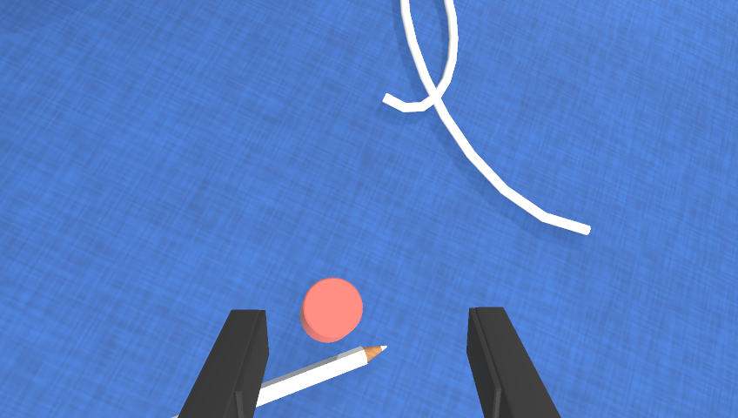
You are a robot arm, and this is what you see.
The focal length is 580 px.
The estimated depth of the pencil at (316,373) from the camera is 31 cm.
The estimated depth of point (627,39) from the camera is 43 cm.
The estimated depth of point (142,30) from the camera is 36 cm.
The estimated depth of the cylinder at (331,310) from the camera is 30 cm.
The estimated depth of point (97,63) from the camera is 35 cm.
